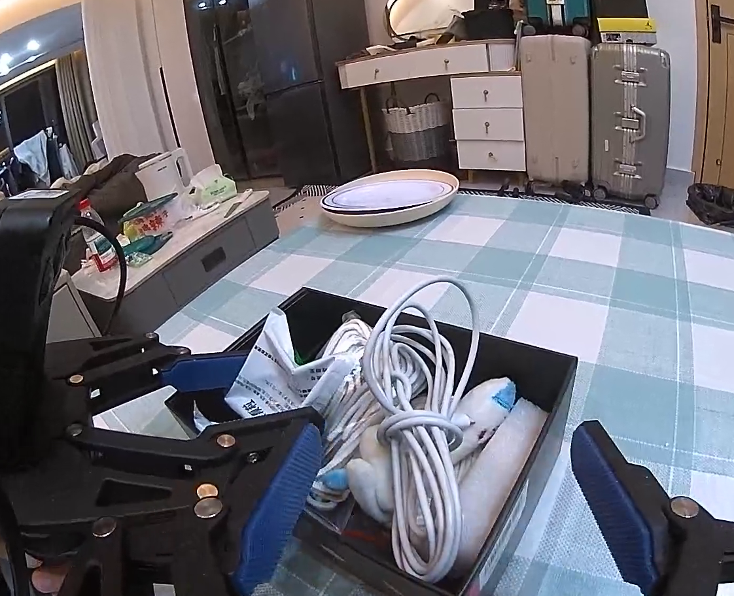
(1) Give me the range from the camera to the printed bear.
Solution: I can't find the printed bear in this picture.
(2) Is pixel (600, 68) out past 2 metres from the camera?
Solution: no
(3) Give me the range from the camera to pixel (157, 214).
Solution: about 1.11 metres
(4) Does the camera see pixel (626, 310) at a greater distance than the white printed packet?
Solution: yes
